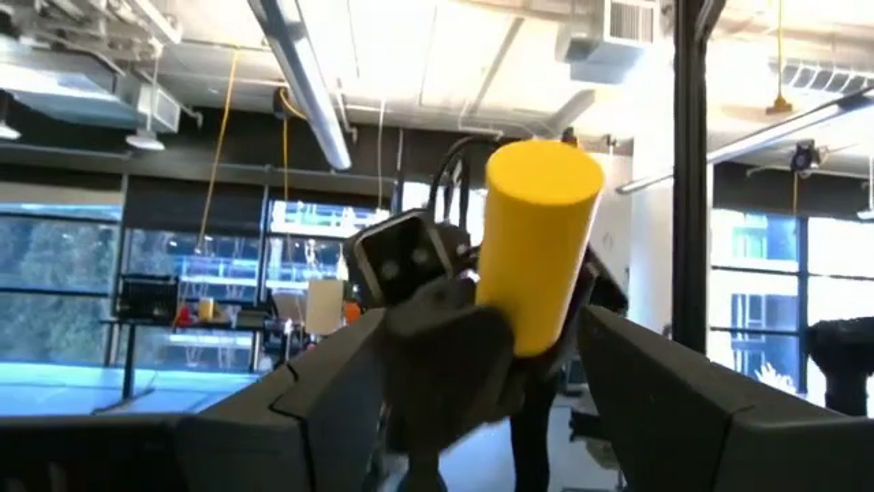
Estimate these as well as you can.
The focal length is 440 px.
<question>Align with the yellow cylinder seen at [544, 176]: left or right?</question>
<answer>Right, I think.</answer>
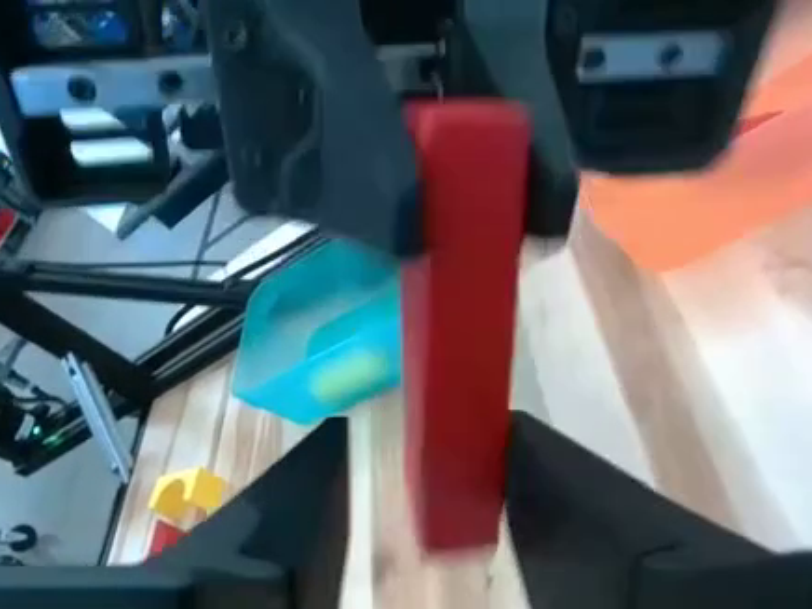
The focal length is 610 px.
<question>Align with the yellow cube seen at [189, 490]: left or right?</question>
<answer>Left, I think.</answer>
